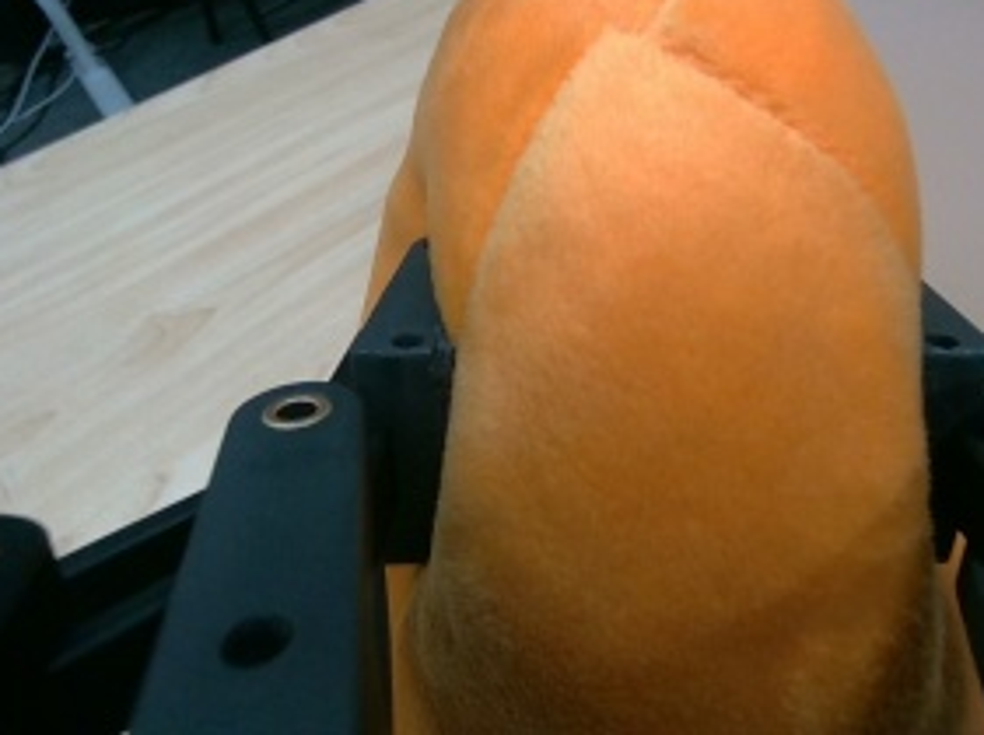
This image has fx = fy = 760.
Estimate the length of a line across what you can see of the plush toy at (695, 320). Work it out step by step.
True size ≈ 4.7 cm
Edge pixels: (452, 337), (917, 306)
Size in the image = √((917 - 452)² + (337 - 306)²) = 466 px
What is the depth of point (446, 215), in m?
0.081
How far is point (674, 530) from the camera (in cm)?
6.9
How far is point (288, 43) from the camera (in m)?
0.446
